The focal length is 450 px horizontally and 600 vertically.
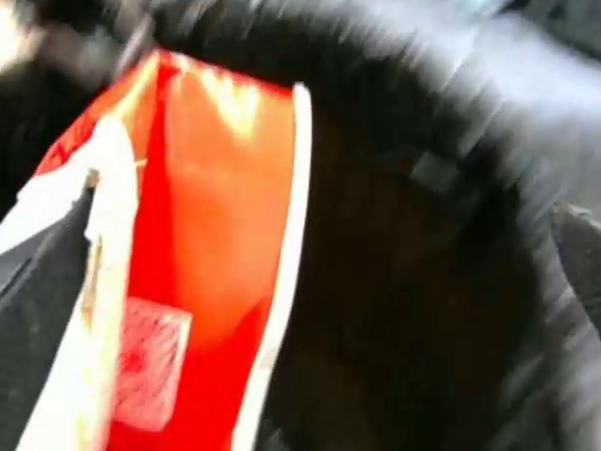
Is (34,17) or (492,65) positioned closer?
(34,17)

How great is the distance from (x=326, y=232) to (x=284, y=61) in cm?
7.7

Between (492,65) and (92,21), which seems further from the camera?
(492,65)

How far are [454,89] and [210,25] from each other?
0.12 meters

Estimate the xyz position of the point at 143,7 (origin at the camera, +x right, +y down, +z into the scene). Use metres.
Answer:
(-0.077, -0.080, 0.220)

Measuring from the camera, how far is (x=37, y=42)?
0.663ft

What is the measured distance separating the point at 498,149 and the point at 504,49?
519mm

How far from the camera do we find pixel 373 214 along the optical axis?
0.828 ft

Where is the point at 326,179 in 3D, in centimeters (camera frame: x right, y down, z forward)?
(1.4, -1.9, 25.7)

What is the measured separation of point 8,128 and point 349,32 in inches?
6.25

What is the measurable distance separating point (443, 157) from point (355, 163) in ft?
0.17

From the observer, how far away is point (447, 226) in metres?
0.23

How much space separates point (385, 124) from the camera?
9.18 inches

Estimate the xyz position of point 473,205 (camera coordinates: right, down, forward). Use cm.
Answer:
(8.0, -0.7, 21.1)

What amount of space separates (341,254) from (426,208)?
55 mm

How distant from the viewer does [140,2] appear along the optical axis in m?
0.22

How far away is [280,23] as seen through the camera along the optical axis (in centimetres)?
22.7

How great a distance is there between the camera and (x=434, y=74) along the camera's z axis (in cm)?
21.1

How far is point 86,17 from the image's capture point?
20.8 cm

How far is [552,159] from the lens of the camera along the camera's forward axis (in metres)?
0.49
